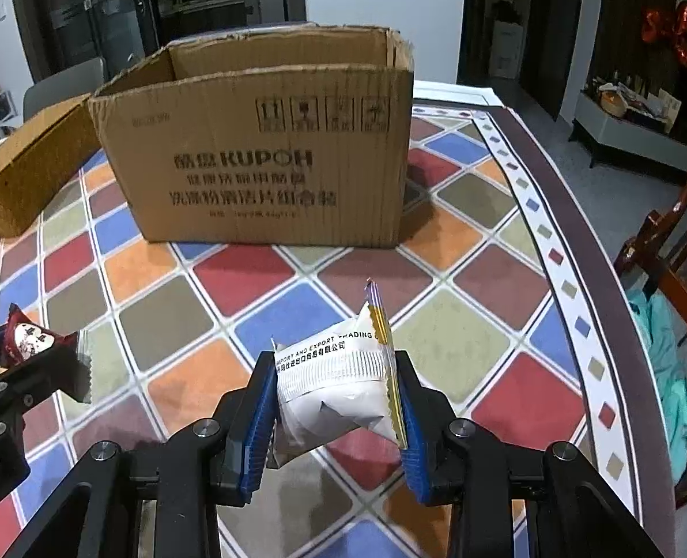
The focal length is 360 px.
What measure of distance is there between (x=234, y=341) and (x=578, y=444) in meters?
0.24

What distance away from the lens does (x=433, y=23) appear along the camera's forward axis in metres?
1.04

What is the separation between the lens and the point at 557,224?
30.6cm

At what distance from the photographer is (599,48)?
143.1 cm

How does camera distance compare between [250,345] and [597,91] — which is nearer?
[250,345]

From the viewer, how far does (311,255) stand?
284mm

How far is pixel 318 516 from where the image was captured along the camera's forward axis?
160 millimetres

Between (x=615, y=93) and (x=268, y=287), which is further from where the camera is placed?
(x=615, y=93)

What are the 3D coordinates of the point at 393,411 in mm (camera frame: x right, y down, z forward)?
(13, 34, 87)

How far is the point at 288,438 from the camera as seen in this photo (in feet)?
0.33

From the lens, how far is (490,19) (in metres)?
2.47

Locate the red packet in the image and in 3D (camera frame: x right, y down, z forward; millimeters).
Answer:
(34, 340), at (-133, 28, 109)

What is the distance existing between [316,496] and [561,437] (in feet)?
0.50

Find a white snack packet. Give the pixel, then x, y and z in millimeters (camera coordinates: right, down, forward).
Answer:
(336, 390), at (-2, 30, 92)

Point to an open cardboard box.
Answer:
(264, 162)

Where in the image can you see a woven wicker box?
(22, 173)

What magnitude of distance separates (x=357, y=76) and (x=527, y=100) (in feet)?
10.05

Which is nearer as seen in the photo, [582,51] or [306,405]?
[306,405]

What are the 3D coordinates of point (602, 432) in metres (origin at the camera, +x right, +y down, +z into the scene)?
(0.174, 0.104, 0.175)

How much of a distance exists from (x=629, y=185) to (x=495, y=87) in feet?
4.96

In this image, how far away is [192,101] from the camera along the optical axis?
188 millimetres
